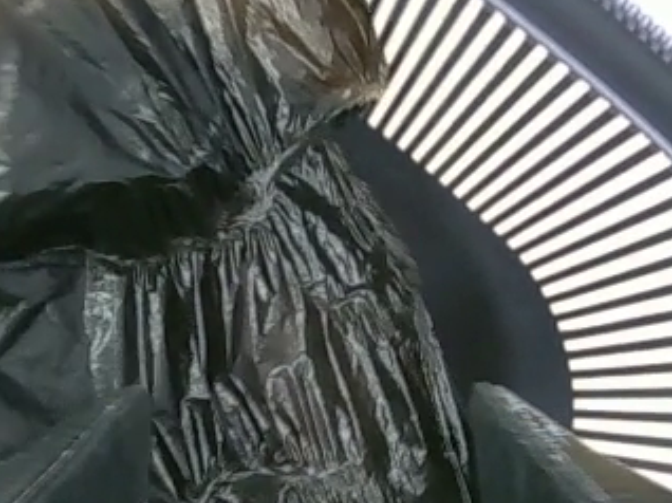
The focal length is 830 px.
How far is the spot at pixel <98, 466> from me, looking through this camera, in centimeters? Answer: roughly 10.7 centimeters
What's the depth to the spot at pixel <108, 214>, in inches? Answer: roughly 5.9 inches
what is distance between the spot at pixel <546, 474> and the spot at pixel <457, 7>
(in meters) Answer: roughly 0.102 meters
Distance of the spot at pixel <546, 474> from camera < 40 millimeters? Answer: no
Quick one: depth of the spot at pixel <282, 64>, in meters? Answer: roughly 0.155 meters
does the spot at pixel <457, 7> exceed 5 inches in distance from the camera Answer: yes
